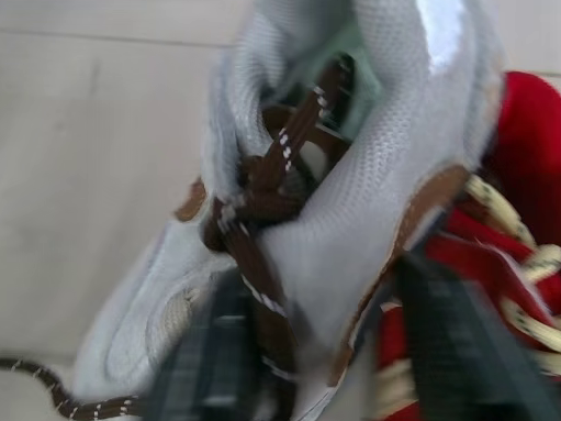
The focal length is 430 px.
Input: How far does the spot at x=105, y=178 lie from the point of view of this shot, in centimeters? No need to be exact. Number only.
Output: 16
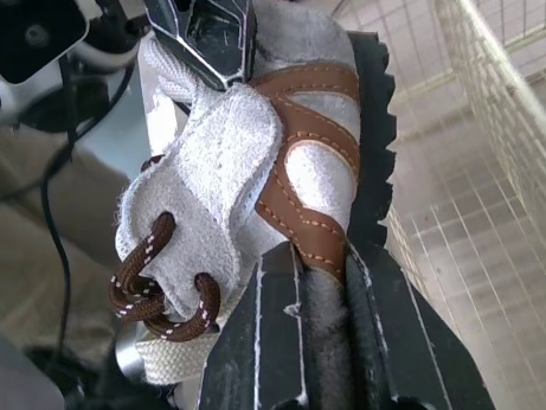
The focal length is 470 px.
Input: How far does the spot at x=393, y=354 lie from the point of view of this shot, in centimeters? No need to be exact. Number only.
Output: 6
